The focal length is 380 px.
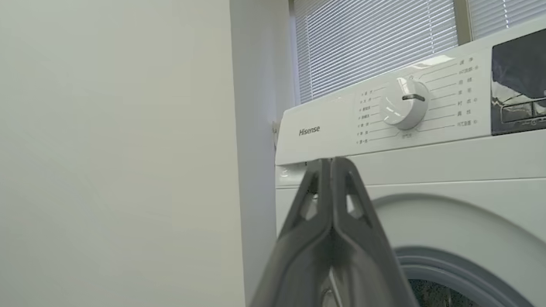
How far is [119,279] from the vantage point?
1.67 m

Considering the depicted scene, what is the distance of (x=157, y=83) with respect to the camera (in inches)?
63.59

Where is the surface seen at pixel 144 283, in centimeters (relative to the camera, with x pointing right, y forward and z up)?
(-49.9, 163.3, -50.9)

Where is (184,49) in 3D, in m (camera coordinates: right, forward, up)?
(-0.358, 1.568, 0.427)

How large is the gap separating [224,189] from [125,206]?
0.44 m

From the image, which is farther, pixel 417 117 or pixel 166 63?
pixel 166 63

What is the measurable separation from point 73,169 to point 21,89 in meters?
0.46

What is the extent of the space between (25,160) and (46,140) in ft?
0.46

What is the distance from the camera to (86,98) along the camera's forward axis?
1.72m

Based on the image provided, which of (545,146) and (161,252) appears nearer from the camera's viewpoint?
(545,146)

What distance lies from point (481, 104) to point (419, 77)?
0.08 metres

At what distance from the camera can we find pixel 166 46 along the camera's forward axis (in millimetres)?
1595

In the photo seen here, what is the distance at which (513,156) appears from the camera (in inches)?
11.55

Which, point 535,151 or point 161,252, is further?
point 161,252

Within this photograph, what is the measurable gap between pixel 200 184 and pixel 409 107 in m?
1.26

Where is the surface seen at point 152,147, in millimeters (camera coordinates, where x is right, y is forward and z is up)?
(-483, 1628, 27)

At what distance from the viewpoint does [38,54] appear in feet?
5.81

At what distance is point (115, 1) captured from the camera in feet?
5.41

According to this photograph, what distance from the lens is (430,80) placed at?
372 mm

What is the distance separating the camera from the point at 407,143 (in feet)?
1.27

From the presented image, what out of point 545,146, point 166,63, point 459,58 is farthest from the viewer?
point 166,63

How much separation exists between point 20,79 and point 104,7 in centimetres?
51.8

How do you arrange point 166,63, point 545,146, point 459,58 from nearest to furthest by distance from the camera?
point 545,146 → point 459,58 → point 166,63
